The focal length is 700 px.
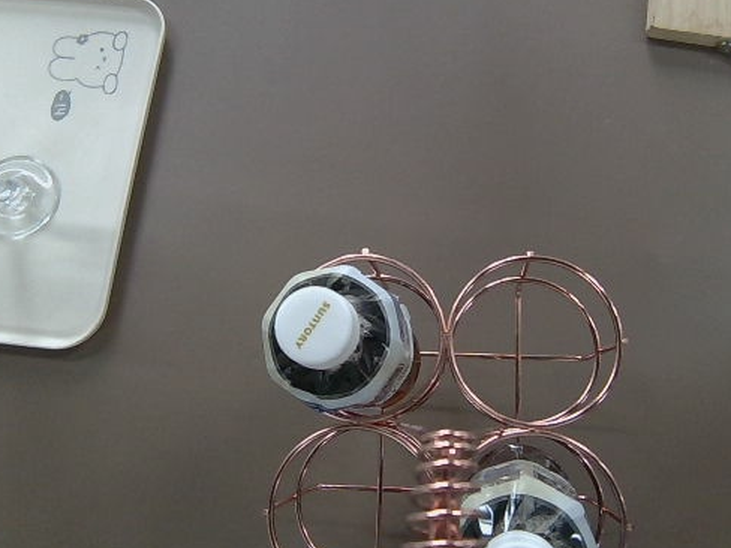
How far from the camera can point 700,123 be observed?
1.866ft

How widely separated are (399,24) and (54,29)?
0.985 ft

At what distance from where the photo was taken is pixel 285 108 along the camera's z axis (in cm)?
58.9

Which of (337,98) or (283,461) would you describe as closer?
(283,461)

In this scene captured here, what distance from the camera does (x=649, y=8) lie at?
58.0 cm

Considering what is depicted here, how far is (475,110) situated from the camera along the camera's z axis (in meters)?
0.58

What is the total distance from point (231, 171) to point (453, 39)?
221mm

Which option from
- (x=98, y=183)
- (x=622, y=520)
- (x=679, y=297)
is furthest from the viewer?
(x=98, y=183)

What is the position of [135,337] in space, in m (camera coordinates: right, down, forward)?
(-0.178, 0.049, 0.547)

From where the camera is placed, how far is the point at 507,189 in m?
0.56

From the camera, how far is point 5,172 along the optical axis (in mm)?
582

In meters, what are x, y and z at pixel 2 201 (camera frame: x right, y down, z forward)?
(-0.296, -0.059, 0.576)

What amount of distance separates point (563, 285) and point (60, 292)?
39.5cm

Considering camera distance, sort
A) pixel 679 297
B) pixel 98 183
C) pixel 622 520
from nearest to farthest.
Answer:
pixel 622 520 → pixel 679 297 → pixel 98 183

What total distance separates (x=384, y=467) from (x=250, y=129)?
295 millimetres

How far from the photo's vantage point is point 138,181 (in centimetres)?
57.9

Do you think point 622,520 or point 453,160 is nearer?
point 622,520

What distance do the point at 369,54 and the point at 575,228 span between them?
229mm

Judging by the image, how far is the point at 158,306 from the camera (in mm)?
553

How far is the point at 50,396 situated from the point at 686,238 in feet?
1.67

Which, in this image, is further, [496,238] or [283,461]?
[496,238]

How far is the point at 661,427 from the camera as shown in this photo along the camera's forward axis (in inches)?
20.16

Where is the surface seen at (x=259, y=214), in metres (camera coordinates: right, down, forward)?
(-0.085, -0.048, 0.568)
